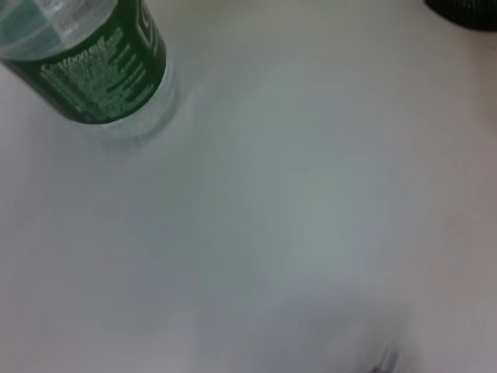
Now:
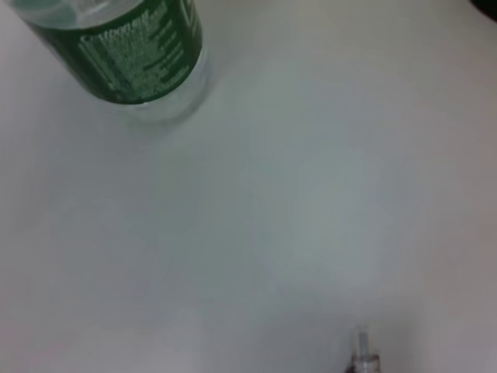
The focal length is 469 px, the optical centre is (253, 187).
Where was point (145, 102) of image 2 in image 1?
[114, 121]
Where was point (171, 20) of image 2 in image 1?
[128, 44]
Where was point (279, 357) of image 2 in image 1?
[256, 355]
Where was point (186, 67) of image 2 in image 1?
[151, 85]
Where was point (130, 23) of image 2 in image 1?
[86, 50]
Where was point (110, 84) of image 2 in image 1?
[77, 107]
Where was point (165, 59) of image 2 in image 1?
[128, 80]
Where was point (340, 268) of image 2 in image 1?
[310, 267]
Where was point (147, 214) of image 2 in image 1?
[125, 226]
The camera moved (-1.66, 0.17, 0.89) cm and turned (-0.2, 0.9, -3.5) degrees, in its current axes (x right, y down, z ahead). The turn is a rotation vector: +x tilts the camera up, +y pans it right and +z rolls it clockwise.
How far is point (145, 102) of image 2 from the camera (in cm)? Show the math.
Same point in image 1: (114, 121)
Lens distortion: small
With the camera's turn undone = (114, 121) rotated by (0.2, -0.9, 3.5) degrees = (110, 110)
Disparity in x = 110 - 145 = -35 px
Pixels from centre = 110 - 253 = -143 px
Depth = (focal length · move right - pixels from centre · move ahead) / disparity = (469 · (-1.66) - (-143) · 0.89) / (-35) = (-778.54 - (-127.27)) / (-35) = -651.27 / (-35) = 18.6 cm
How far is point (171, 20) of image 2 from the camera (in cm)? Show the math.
Same point in image 1: (128, 44)
Lens distortion: small
With the camera's turn undone = (128, 44) rotated by (0.2, -0.9, 3.5) degrees = (129, 34)
Disparity in x = 129 - 171 = -42 px
Pixels from centre = 129 - 253 = -124 px
Depth = (focal length · move right - pixels from centre · move ahead) / disparity = (469 · (-1.66) - (-124) · 0.89) / (-42) = (-778.54 - (-110.36)) / (-42) = -668.18 / (-42) = 15.9 cm
